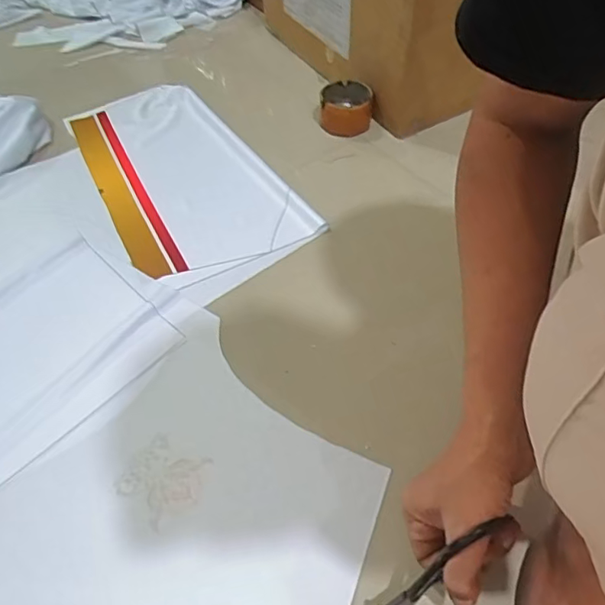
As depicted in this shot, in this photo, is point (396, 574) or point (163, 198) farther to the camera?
point (163, 198)

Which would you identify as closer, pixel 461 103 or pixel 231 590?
pixel 231 590

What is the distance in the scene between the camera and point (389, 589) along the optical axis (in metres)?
0.435

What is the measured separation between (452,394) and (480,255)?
188 mm

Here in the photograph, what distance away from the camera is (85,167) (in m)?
0.763

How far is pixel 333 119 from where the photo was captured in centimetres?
80.3

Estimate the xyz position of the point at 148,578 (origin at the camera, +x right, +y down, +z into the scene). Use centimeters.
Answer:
(-12.8, 22.9, 44.0)

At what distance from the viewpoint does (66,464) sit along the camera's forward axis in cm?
50.1

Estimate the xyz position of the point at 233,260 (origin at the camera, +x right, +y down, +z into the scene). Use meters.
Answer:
(-0.086, -0.053, 0.664)

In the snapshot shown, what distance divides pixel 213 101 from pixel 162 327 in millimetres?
607

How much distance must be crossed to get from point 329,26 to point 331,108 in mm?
138

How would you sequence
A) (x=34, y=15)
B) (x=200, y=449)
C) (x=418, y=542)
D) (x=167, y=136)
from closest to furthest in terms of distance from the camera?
1. (x=418, y=542)
2. (x=200, y=449)
3. (x=167, y=136)
4. (x=34, y=15)

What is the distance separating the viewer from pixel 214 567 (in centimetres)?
44.7

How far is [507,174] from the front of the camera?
39.5 centimetres

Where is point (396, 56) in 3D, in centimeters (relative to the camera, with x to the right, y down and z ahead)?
(13.1, -34.6, 74.6)

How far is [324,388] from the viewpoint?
1.803 feet

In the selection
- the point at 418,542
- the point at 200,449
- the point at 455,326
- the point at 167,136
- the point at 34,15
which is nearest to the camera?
the point at 418,542

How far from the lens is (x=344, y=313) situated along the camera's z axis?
61.7 centimetres

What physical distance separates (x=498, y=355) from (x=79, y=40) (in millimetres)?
951

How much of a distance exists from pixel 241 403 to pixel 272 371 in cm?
4.9

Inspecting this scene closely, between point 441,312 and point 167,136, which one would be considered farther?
point 167,136

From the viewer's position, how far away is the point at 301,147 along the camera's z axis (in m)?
1.097

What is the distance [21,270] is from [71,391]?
0.188 meters
